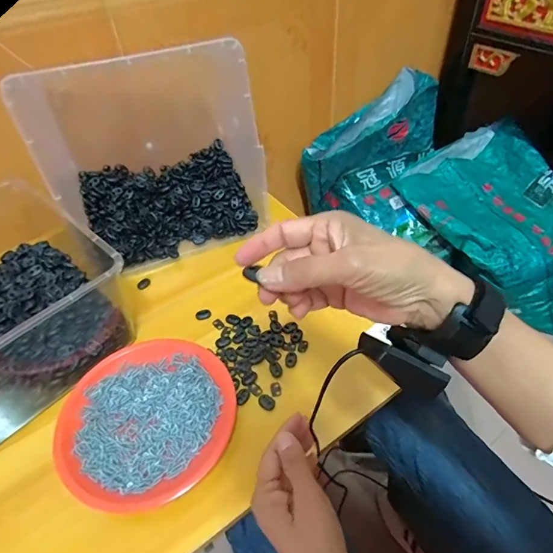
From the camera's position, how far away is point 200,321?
0.58m

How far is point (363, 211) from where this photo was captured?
1.08 metres

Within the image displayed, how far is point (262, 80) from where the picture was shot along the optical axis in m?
0.81

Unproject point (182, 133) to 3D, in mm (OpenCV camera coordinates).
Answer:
(-166, -252, 708)

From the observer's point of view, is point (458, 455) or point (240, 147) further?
point (240, 147)

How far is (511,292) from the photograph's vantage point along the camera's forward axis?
39.03 inches

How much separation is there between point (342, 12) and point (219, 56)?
0.45 metres

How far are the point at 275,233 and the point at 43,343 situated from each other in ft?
1.25

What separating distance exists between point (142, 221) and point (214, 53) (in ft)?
0.94

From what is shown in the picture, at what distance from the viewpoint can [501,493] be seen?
1.479ft

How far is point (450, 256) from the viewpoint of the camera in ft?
3.43

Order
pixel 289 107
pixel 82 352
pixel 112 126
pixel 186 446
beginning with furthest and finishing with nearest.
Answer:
1. pixel 289 107
2. pixel 112 126
3. pixel 82 352
4. pixel 186 446

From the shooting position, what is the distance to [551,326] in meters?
1.04

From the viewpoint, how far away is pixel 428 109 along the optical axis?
40.60 inches

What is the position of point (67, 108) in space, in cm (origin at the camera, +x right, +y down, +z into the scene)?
(-32.1, -25.9, 62.3)

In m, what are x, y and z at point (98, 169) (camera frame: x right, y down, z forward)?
(-0.295, -0.178, 0.670)

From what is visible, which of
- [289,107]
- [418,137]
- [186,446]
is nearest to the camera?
[186,446]

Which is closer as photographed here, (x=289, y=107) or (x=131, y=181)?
(x=131, y=181)

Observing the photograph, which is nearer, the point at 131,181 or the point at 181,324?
the point at 181,324

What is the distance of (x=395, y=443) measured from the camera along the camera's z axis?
1.718ft

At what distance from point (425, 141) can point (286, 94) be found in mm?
441

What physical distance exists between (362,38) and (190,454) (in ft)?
2.96
